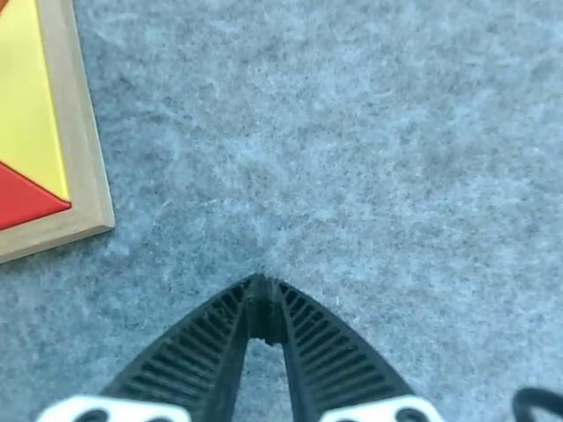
In the real scene, the spot at 318,353 and the spot at 191,158 are separated by 9 cm, point to point.
Looking at the spot at 318,353 and the spot at 322,88, the one further back is the spot at 322,88.
From the lens, the spot at 127,315 is about 14 cm away.
Seen from the camera, the spot at 191,158 lies at a depth of 15 cm.
